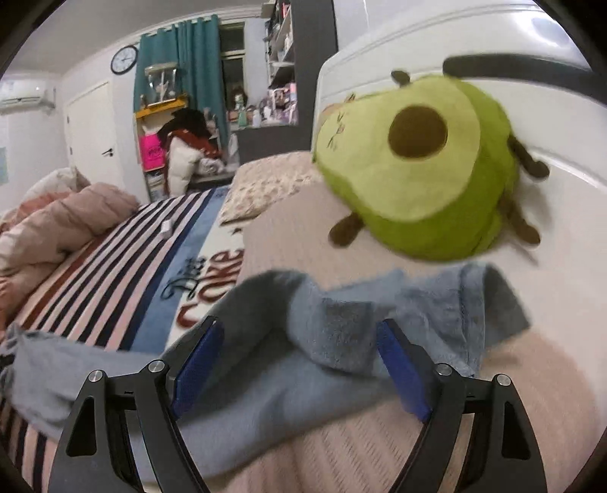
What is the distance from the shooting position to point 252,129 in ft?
3.538

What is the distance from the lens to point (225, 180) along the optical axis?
1599 millimetres

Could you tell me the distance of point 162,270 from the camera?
45.5cm

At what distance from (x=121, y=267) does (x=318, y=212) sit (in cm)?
51.5

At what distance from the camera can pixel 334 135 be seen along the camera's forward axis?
0.355m

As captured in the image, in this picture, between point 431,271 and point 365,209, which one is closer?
point 431,271

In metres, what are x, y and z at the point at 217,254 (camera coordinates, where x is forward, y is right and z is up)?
(0.487, -0.178, 0.007)

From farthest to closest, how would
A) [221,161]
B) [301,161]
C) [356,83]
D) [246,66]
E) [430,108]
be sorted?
[246,66] → [221,161] → [301,161] → [356,83] → [430,108]

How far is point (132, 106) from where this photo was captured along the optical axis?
6.062 feet

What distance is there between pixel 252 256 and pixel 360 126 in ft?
0.851

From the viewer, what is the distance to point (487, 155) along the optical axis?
0.592 ft

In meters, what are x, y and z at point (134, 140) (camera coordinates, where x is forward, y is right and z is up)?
(2.084, -2.044, 1.451)

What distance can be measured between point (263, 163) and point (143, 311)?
838mm

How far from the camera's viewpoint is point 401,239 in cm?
26.5

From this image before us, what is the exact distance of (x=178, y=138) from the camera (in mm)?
1492

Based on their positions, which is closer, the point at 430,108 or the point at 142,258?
the point at 430,108

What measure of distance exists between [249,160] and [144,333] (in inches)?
41.97
